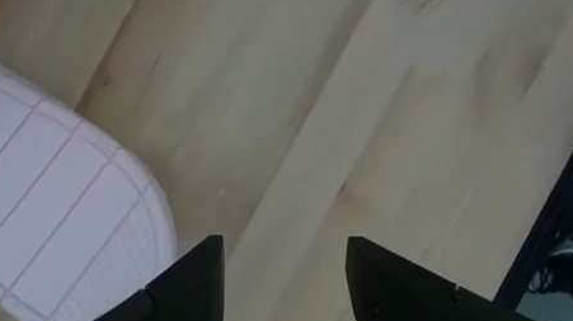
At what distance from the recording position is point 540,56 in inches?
13.08

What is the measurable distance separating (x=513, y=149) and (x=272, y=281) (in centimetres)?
20.8

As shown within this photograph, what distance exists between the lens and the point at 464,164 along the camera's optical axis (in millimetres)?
319

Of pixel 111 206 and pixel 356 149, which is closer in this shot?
pixel 111 206

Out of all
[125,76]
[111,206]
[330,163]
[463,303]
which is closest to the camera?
[463,303]

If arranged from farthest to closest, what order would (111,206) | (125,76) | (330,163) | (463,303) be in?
(330,163) > (125,76) > (111,206) > (463,303)

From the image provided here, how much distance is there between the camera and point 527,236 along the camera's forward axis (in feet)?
1.084

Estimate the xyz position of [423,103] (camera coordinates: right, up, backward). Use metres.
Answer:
(0.099, 0.041, -0.312)

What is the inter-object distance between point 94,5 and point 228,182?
0.144 metres

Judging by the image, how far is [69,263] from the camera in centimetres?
19.2

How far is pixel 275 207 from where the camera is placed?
28.7 cm

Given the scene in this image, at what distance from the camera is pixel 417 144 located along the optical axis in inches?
12.23

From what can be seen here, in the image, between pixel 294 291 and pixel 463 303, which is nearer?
pixel 463 303

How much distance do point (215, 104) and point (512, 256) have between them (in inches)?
9.98

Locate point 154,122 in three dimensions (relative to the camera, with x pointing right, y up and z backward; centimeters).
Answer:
(-8.8, 2.5, -26.9)

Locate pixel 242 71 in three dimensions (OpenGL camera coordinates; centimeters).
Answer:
(-3.1, 6.0, -28.3)

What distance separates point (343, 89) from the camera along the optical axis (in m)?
0.298

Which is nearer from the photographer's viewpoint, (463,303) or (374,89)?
(463,303)

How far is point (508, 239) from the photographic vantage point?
12.87 inches

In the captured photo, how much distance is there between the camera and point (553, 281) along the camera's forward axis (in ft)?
1.090

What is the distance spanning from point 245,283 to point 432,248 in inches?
5.58

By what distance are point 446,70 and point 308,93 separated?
0.106 meters

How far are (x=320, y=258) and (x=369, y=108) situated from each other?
0.369 feet
